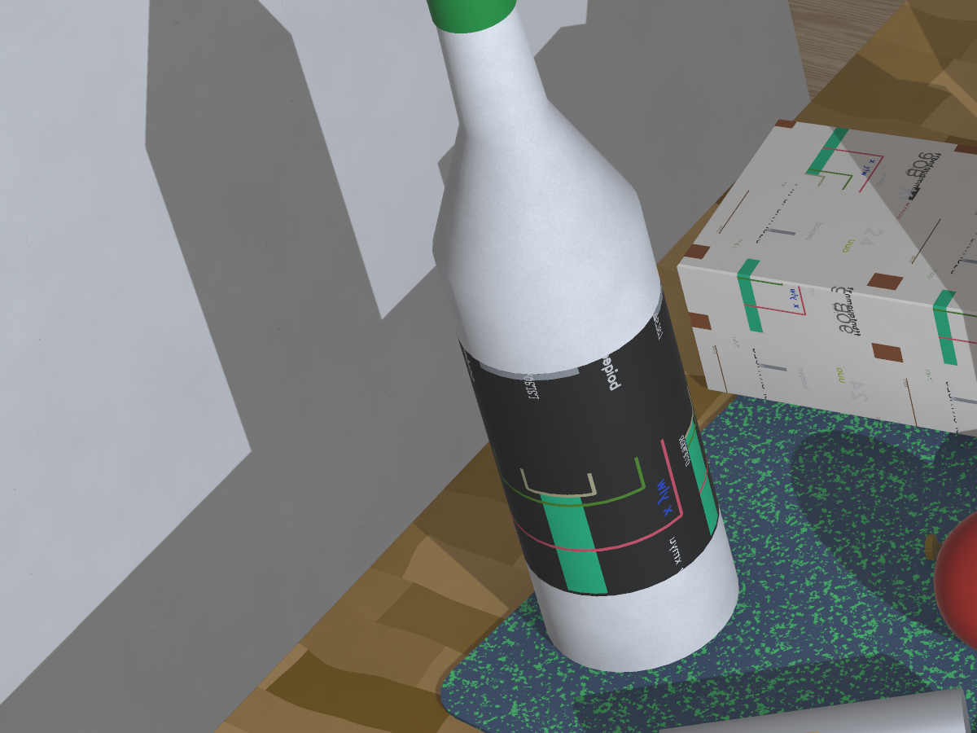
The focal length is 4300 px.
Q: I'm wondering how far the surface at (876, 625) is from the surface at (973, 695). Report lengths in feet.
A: About 0.2 feet
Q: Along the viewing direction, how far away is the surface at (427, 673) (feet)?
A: About 5.4 feet
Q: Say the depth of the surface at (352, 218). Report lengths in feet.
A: About 6.2 feet
